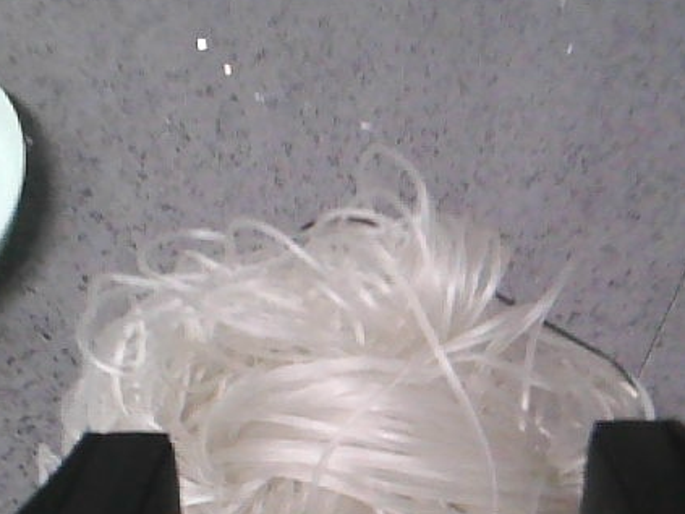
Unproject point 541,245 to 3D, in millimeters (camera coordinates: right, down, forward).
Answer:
(86, -5, 343)

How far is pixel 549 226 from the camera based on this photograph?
349 mm

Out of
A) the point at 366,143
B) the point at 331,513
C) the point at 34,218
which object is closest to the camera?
the point at 331,513

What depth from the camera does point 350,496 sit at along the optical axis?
237 mm

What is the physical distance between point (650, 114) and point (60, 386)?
29.6 centimetres

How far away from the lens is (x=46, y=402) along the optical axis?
11.49 inches

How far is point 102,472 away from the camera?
9.2cm

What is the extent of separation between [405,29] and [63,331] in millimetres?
225

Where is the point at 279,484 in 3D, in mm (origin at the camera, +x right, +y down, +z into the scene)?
(-19, 68, 240)

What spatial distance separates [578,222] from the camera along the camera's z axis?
0.35 meters

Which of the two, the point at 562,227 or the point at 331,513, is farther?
the point at 562,227

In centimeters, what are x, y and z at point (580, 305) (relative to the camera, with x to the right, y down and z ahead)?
(9.9, 2.0, 32.8)

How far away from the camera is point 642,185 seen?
1.201 ft

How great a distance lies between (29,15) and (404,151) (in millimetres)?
195

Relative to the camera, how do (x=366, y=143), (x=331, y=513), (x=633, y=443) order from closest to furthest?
(x=633, y=443) < (x=331, y=513) < (x=366, y=143)

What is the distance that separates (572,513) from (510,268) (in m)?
0.12

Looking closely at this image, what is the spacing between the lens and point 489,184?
14.12 inches

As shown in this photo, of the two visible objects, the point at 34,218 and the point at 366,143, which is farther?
the point at 366,143

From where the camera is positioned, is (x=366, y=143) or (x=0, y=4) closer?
(x=366, y=143)

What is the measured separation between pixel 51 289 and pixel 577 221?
0.22 m

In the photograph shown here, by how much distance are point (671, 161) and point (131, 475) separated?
0.34 m

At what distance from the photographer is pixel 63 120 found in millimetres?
363

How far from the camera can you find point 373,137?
367mm
